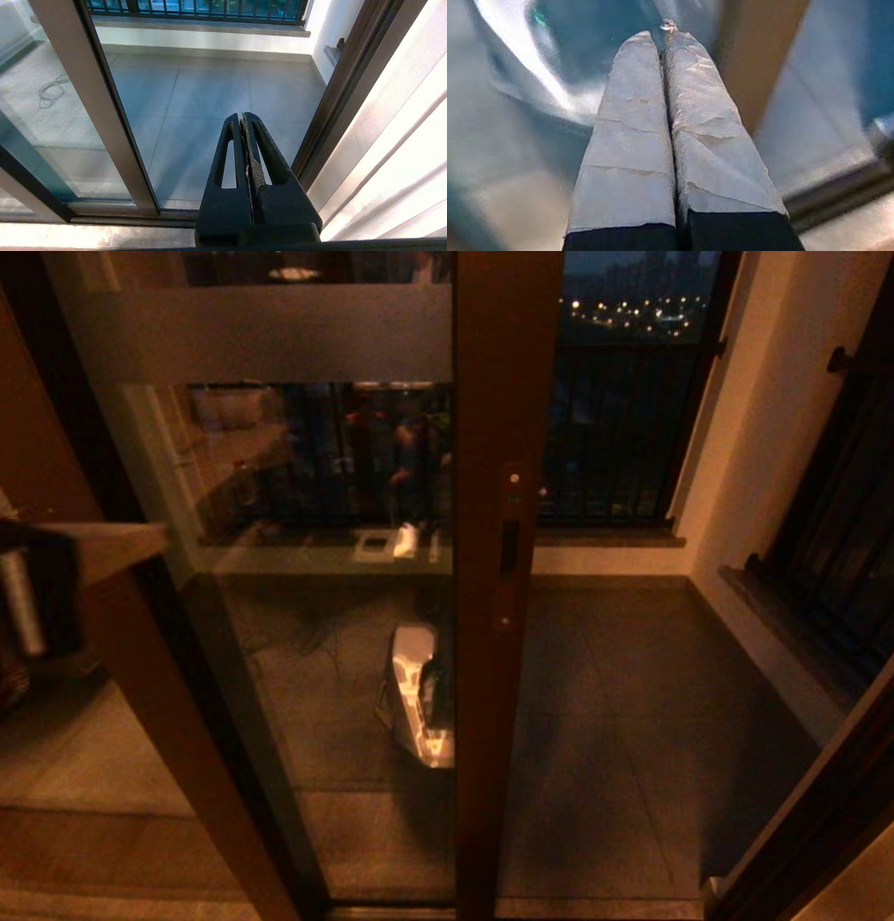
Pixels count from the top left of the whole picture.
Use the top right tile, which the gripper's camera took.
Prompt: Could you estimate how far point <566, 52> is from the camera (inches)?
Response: Approx. 61.5 in

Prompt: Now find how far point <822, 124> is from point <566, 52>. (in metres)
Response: Approx. 0.782 m

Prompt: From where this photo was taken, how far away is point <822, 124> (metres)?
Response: Approx. 1.486 m

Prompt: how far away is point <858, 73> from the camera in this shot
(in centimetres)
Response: Approx. 156.7 cm

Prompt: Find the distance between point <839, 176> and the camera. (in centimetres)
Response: Approx. 140.8 cm

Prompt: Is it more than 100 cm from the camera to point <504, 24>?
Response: Yes

